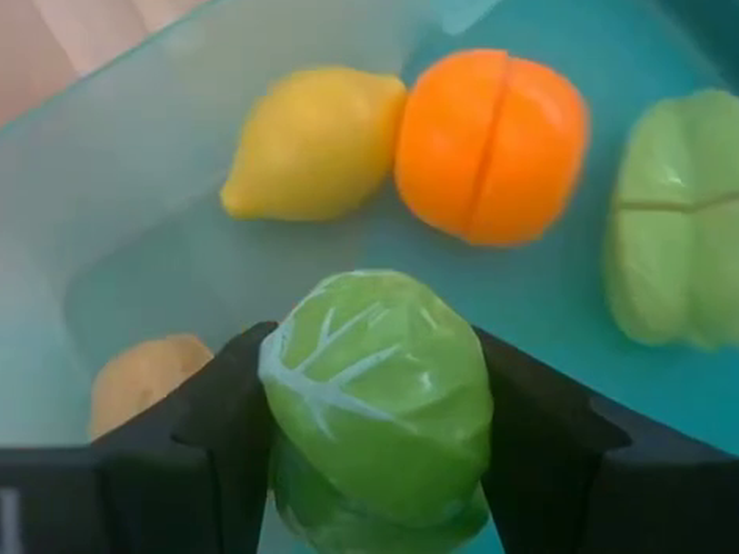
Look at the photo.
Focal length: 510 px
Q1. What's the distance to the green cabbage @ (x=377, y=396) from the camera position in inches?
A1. 3.1 inches.

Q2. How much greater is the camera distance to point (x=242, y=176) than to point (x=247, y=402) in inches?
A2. 2.8 inches.

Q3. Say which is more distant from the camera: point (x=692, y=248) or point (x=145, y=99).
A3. Point (x=145, y=99).

